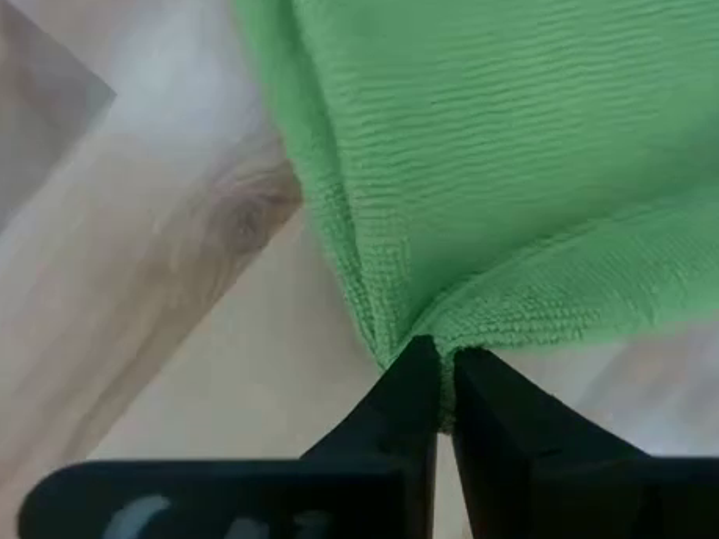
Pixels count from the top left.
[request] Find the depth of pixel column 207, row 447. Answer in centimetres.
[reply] 12.1
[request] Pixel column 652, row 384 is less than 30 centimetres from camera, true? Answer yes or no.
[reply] Yes
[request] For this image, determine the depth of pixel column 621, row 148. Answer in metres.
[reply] 0.120
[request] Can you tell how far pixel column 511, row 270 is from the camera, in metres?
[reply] 0.119
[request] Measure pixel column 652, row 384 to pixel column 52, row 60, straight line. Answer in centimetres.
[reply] 16.1
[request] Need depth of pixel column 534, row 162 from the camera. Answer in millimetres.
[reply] 118
